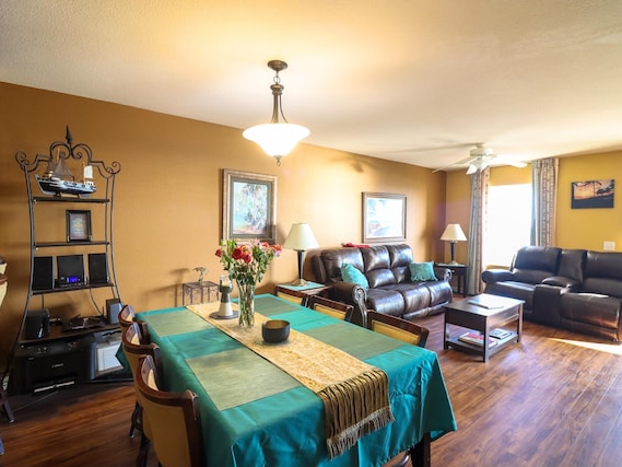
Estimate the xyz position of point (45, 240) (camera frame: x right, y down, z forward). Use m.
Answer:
(-2.25, 0.06, 2.87)

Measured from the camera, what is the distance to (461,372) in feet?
10.1

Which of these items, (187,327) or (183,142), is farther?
(183,142)

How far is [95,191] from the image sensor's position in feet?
10.2

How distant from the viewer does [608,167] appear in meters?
4.82

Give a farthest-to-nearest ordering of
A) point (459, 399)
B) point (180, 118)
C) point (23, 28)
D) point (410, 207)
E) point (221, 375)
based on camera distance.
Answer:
point (410, 207)
point (180, 118)
point (459, 399)
point (23, 28)
point (221, 375)

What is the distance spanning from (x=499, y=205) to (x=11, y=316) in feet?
23.0

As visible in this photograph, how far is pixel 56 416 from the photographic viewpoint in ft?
7.90

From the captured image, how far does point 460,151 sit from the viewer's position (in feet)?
16.4

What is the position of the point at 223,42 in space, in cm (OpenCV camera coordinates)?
(-53, -116, 203)

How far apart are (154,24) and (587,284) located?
19.1 ft

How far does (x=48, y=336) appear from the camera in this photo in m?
2.63

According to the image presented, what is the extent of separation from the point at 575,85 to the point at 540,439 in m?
2.60

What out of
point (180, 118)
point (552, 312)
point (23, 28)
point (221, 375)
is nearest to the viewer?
point (221, 375)

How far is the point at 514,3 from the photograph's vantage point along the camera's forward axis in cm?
163

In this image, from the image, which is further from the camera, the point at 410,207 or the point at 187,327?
the point at 410,207

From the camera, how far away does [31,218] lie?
259cm

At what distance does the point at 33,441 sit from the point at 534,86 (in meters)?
4.34

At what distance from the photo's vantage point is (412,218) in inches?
246

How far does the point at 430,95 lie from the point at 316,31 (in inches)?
53.6

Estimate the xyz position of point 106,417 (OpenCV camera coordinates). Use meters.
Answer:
(-1.45, 1.31, 2.40)

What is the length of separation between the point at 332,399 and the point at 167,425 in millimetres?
581

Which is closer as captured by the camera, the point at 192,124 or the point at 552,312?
the point at 192,124
